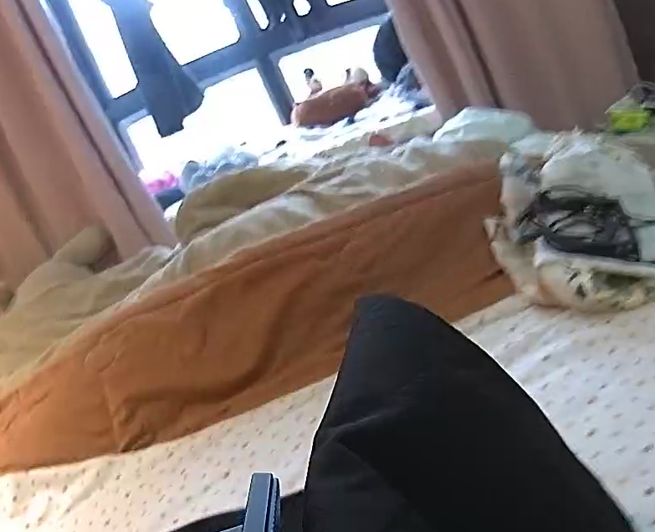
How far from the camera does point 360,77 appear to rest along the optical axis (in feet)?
7.002

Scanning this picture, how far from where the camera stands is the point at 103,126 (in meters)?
1.254

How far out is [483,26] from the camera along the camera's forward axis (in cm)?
135.3

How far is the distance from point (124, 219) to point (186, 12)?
130.8 cm

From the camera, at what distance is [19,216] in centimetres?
129.3

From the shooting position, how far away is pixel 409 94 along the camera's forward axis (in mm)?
1863

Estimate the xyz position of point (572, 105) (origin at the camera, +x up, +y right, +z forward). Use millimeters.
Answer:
(522, 750, 1456)

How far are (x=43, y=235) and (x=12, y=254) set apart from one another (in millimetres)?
108

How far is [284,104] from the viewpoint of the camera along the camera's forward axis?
229.5 centimetres

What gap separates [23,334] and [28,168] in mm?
624

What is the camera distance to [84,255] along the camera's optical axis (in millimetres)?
1303

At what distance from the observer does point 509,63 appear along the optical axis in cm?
138.7

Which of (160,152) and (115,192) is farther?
(160,152)

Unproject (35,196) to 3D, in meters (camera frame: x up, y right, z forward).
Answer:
(0.223, -0.791, 1.288)

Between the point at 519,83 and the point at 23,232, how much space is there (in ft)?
4.797
